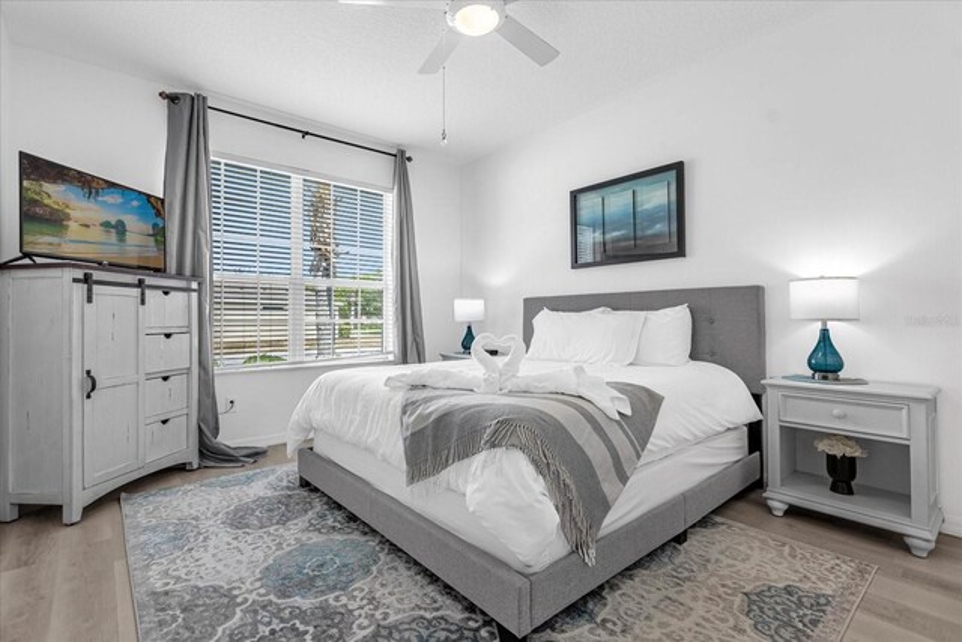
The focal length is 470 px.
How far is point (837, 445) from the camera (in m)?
2.324
